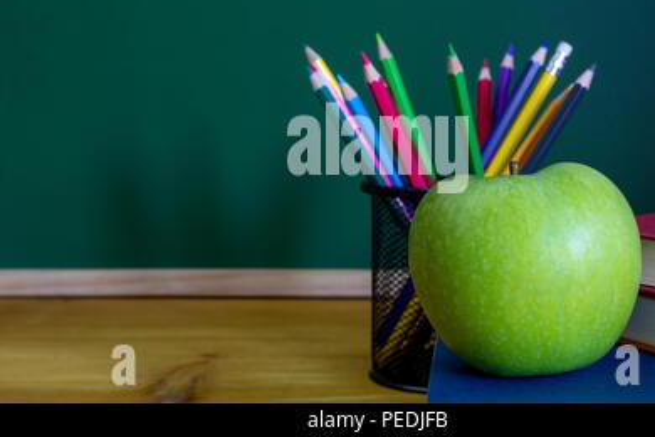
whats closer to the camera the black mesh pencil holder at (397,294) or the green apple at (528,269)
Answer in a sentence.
For the black mesh pencil holder at (397,294) versus the green apple at (528,269), closer to the camera is the green apple.
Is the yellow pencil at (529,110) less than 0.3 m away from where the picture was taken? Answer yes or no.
No.
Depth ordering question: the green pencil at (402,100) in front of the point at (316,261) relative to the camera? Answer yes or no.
Yes.
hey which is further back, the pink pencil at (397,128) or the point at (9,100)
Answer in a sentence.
Between the pink pencil at (397,128) and the point at (9,100), the object deeper in the scene is the point at (9,100).
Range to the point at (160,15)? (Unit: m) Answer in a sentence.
The estimated depth of the point at (160,15) from the camera is 0.69 m.
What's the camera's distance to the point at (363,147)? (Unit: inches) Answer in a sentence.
Along the camera's viewing axis, the point at (363,147) is 21 in out.
